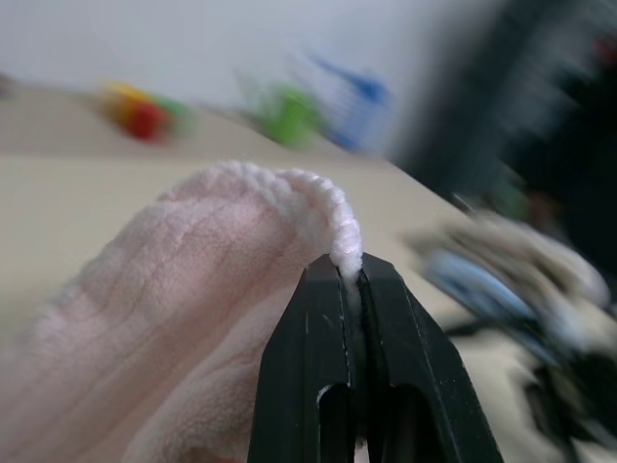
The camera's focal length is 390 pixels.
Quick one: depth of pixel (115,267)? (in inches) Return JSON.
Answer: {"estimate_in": 5}
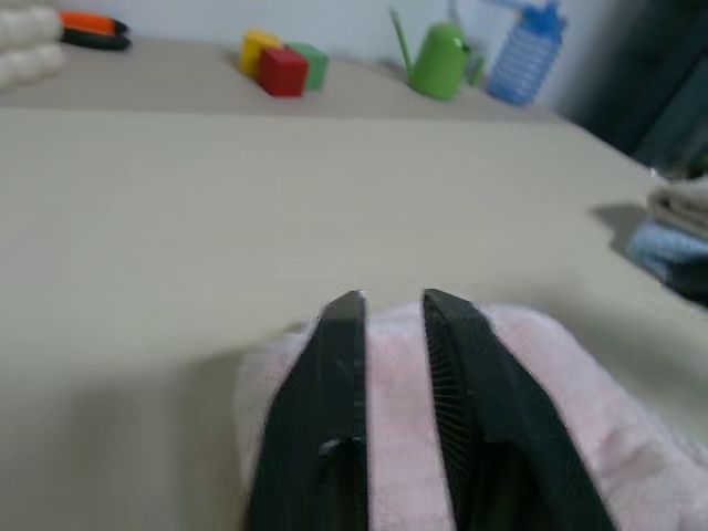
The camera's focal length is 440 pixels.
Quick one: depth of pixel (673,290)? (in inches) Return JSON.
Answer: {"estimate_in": 15}
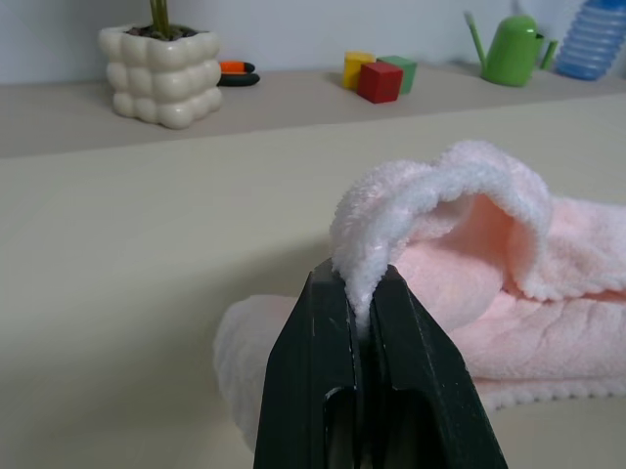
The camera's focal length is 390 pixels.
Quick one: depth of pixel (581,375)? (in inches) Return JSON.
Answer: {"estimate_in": 6}
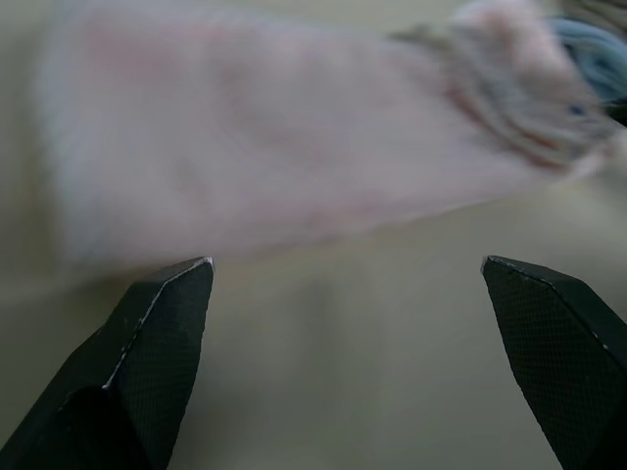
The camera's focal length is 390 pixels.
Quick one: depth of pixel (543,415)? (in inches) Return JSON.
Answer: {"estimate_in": 3}
